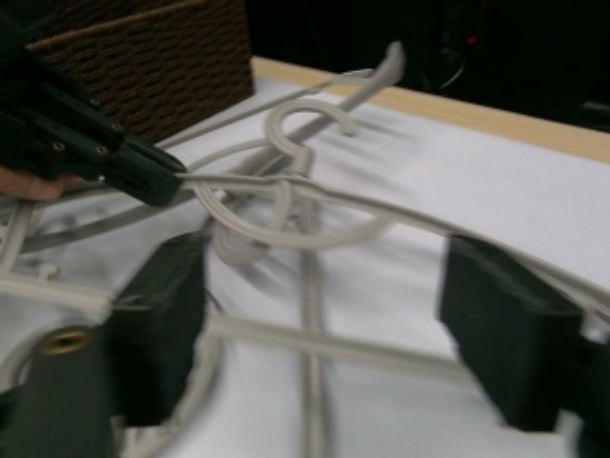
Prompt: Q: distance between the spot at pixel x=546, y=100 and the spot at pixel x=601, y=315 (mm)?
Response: 1408

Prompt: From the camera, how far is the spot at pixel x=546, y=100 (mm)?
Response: 1397

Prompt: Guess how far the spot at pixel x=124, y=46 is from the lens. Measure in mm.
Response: 376

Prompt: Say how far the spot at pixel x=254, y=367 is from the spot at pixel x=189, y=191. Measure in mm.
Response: 117

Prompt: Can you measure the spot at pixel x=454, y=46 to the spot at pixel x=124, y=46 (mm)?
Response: 1502

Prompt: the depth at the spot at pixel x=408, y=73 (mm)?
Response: 1443

